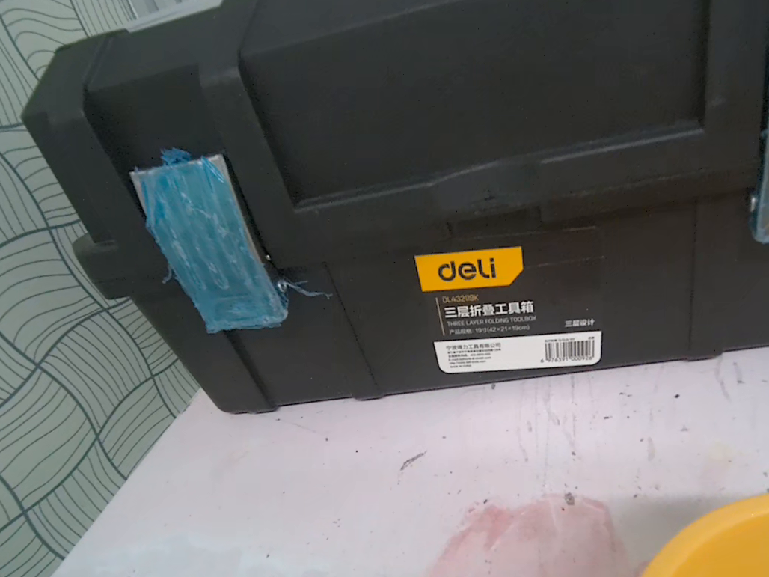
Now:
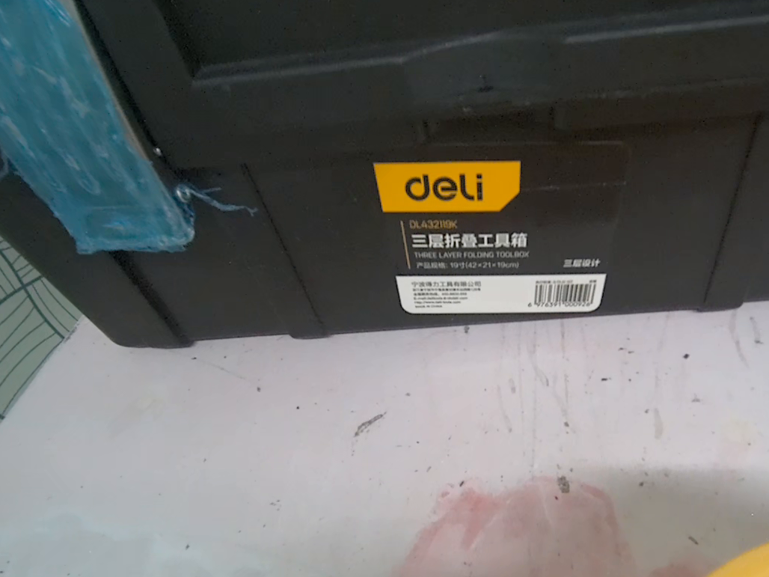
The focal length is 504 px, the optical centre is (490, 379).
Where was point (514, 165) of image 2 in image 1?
[517, 250]
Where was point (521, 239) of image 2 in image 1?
[528, 306]
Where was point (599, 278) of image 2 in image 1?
[596, 334]
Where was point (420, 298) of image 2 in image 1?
[453, 359]
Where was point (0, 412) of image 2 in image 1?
[125, 475]
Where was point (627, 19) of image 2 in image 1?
[584, 145]
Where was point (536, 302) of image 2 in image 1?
[547, 358]
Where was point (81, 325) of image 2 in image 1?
[195, 398]
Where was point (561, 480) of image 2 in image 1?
[567, 495]
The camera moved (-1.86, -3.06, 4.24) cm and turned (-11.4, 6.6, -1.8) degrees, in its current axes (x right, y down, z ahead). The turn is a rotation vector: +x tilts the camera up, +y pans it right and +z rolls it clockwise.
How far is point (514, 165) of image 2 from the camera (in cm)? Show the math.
In image 1: (517, 250)
Lens distortion: small, but non-square pixels can throw off triangulation
Estimated depth ≈ 16.6 cm
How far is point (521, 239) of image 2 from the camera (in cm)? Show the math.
In image 1: (528, 306)
Lens distortion: small, but non-square pixels can throw off triangulation
Estimated depth ≈ 19.0 cm
